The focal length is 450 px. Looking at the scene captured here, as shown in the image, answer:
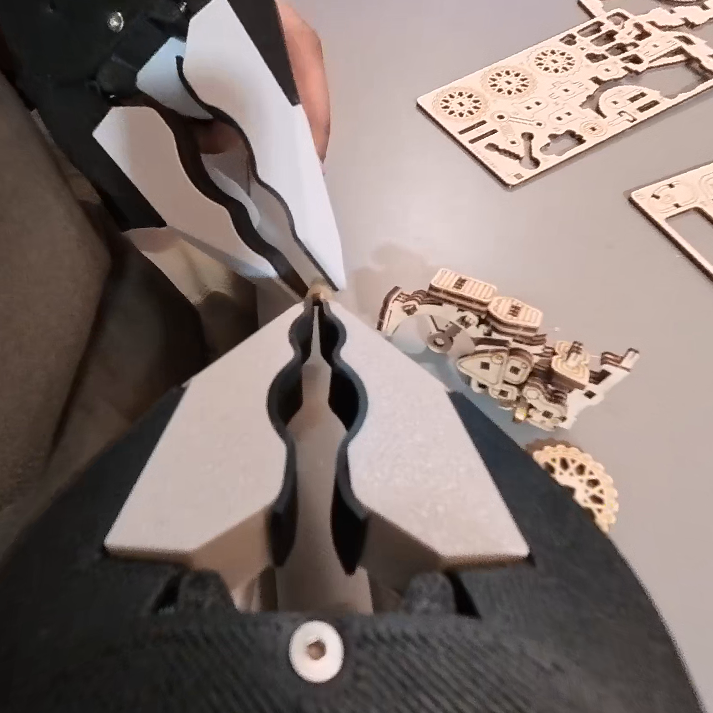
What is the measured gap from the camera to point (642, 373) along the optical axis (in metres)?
0.201

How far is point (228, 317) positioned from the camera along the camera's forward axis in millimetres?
225

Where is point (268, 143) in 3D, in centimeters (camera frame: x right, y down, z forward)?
(-3.1, -7.2, 14.5)

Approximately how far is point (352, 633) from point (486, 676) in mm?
15

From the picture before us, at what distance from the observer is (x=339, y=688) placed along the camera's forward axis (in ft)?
0.159

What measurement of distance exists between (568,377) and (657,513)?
62 mm

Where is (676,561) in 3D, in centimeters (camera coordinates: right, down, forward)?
(10.8, 7.0, 16.8)

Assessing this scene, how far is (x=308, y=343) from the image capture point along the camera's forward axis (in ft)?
0.414

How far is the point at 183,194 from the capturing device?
15.3 cm

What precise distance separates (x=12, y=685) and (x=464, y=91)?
1.072 feet

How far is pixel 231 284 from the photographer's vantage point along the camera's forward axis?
0.232 meters

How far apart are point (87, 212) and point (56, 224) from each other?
0.93 inches

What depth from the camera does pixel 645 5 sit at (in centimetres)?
32.8

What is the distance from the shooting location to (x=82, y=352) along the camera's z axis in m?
0.168

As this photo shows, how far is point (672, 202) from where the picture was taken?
9.47 inches

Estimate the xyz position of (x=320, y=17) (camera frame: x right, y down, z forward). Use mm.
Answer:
(-30, -258, 328)
